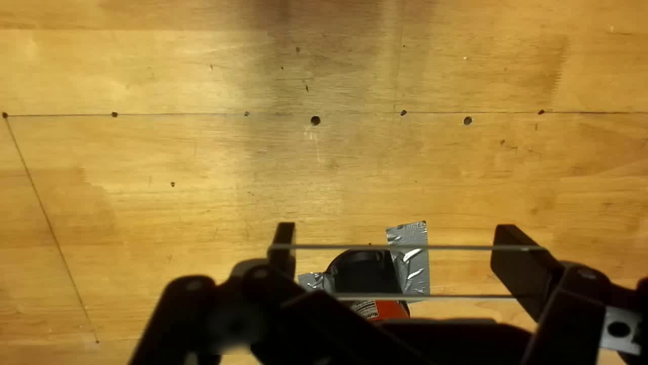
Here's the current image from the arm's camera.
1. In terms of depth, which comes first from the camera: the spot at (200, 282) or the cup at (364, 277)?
the spot at (200, 282)
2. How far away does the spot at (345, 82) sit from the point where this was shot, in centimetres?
36.3 cm
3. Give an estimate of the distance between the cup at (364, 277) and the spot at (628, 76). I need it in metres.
0.344 m
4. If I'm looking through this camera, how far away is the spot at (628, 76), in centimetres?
37.6 cm
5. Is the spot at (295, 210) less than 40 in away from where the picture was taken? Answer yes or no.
yes
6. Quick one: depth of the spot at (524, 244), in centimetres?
13.7 cm
